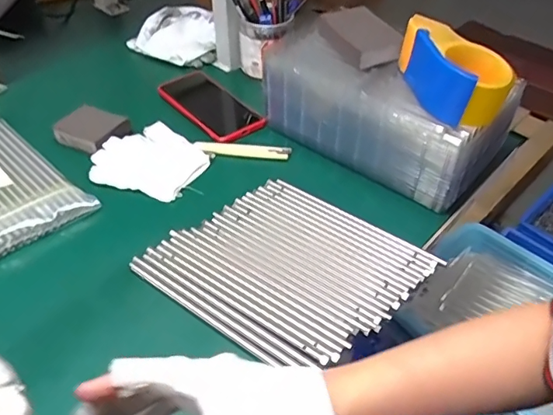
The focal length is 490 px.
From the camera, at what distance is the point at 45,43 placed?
927 millimetres

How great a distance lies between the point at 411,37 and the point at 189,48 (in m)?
0.387

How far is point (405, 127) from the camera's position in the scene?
527mm

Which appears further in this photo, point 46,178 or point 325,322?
point 46,178

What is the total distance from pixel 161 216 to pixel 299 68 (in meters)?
0.235

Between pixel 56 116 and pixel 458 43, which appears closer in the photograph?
pixel 458 43

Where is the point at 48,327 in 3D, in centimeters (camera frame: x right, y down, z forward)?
(-20.0, 10.6, 44.7)

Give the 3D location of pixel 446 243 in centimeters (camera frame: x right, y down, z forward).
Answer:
(32.6, 6.9, 92.0)

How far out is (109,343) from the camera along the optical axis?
0.440m

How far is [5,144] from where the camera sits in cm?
62.9

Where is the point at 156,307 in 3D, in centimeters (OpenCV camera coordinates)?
(-11.2, 9.4, 46.9)

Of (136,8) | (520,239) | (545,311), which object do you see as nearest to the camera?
(545,311)

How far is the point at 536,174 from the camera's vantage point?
5.457 ft

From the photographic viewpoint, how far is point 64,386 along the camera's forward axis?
0.409 metres

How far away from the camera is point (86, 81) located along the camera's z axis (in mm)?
965

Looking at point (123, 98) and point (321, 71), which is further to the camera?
point (123, 98)

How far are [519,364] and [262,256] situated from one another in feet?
0.874

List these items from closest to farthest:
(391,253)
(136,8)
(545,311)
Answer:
(545,311) → (391,253) → (136,8)

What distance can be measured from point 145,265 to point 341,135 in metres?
0.269

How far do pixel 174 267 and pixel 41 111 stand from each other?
617 millimetres

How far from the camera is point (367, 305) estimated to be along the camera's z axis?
46.2 cm

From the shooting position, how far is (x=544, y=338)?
0.330 meters

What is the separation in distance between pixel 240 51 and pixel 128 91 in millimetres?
320
